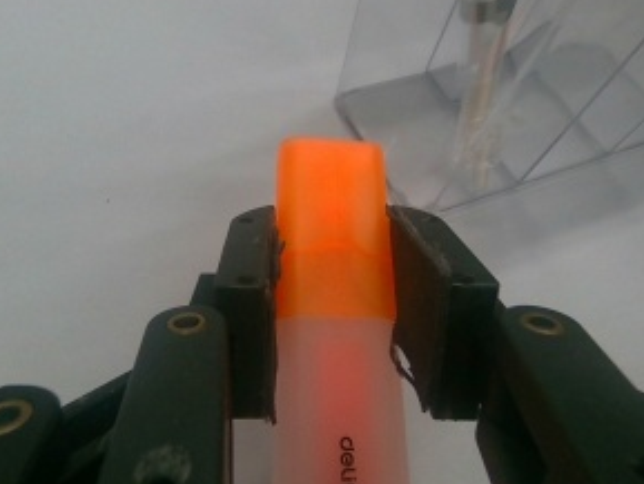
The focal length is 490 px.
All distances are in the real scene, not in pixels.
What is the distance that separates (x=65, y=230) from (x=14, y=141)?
4.0cm

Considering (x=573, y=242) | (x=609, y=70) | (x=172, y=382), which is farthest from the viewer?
(x=573, y=242)

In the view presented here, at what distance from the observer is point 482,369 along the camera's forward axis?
0.077 m

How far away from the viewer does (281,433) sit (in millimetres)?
78

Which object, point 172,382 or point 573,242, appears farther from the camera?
point 573,242

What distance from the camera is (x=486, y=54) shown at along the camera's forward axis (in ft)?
0.402

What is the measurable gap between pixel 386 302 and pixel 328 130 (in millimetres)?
101

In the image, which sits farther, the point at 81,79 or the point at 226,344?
the point at 81,79

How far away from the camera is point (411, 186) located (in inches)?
6.25

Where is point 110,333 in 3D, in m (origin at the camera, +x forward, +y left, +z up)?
(0.123, 0.056, -0.024)

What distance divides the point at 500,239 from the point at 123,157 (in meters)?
0.124

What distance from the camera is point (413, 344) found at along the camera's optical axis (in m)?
0.084

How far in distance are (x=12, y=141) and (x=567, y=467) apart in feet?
0.551

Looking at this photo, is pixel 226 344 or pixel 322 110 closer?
pixel 226 344

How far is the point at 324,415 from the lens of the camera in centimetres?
7.5

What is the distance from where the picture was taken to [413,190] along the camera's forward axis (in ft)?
0.518

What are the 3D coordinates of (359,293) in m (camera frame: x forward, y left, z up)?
(0.083, -0.006, -0.009)

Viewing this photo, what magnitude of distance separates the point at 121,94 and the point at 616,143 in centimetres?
17.6

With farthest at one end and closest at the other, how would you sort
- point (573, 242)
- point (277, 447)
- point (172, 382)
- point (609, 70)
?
point (573, 242) > point (609, 70) > point (277, 447) > point (172, 382)

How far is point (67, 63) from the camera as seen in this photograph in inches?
6.66

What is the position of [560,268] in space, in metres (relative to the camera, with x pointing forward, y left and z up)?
(0.158, -0.074, -0.008)

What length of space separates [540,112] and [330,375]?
0.305 feet

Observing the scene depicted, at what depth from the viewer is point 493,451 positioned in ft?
0.239
